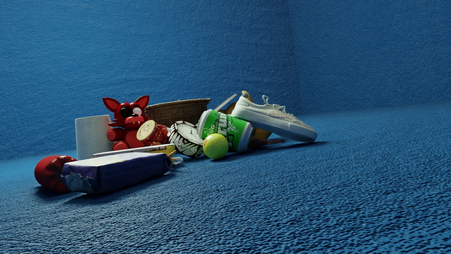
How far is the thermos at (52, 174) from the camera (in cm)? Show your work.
Edge pixels: (40, 160), (76, 160)
True size across the view ~ 8.2 cm
Apparent size = 76 - 40 = 36 px
Focal length ~ 320 px
Depth = focal length * true size / apparent size = 320 * 8.2 / 36 = 72.9 cm
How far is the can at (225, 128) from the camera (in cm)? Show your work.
Edge pixels: (198, 120), (250, 140)
True size across the view ~ 14.9 cm
Apparent size = sqrt((250 - 198)**2 + (140 - 120)**2) = 56 px
Depth = focal length * true size / apparent size = 320 * 14.9 / 56 = 85.1 cm
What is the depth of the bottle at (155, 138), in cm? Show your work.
Edge pixels: (137, 131), (175, 152)
True size across the view ~ 12.8 cm
Apparent size = sqrt((175 - 137)**2 + (152 - 131)**2) = 43 px
Depth = focal length * true size / apparent size = 320 * 12.8 / 43 = 95.3 cm
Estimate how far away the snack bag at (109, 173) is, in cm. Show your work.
Edge pixels: (62, 181), (171, 162)
True size across the view ~ 21.8 cm
Apparent size = sqrt((171 - 62)**2 + (181 - 162)**2) = 111 px
Depth = focal length * true size / apparent size = 320 * 21.8 / 111 = 62.8 cm
